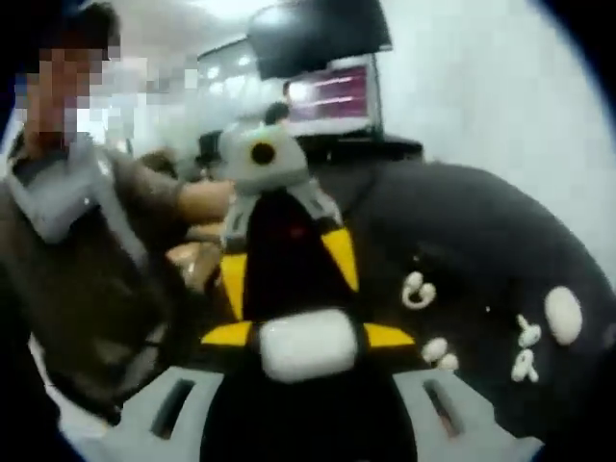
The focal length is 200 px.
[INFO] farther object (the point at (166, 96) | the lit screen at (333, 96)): point at (166, 96)
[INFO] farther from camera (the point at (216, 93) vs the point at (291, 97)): point at (216, 93)
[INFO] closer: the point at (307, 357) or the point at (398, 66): point at (307, 357)
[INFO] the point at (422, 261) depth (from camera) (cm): 16
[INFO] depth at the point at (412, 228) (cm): 24
